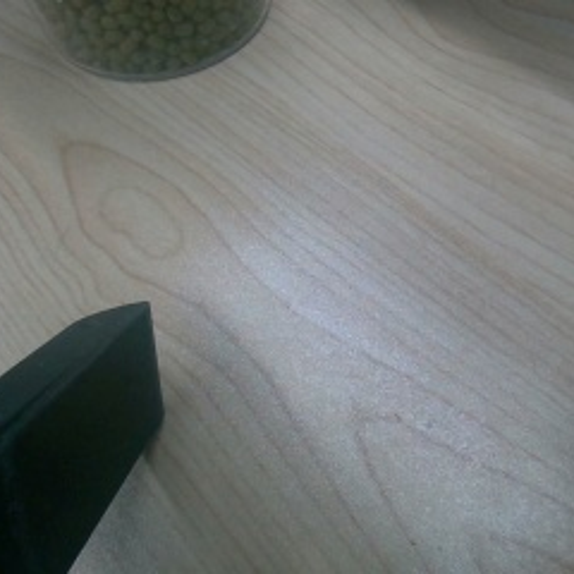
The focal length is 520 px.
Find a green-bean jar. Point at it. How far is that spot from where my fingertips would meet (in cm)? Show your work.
Where the fingertips would meet: pixel (399, 317), depth ≈ 11.2 cm
Green-bean jar: pixel (127, 39), depth ≈ 10.9 cm
Forward = object depth − fingertip depth = 10.9 − 11.2 = -0.3 cm
Right of the fingertips ≈ -5.7 cm
Down from the fingertips ≈ -5.9 cm
Distance = √(forward² + right² + down²) = √((-0.3)² + (-5.7)² + (-5.9)²) = 8.2 cm
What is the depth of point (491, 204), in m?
0.10
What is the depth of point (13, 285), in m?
0.09
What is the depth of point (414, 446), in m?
0.08
